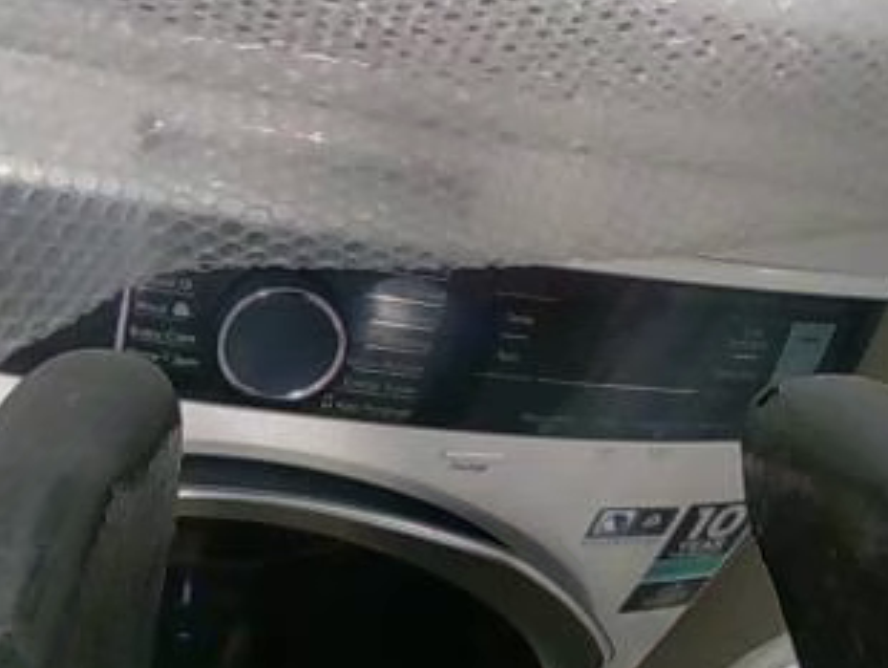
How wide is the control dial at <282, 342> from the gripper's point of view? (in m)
0.051 meters
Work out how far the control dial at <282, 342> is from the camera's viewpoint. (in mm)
462 millimeters
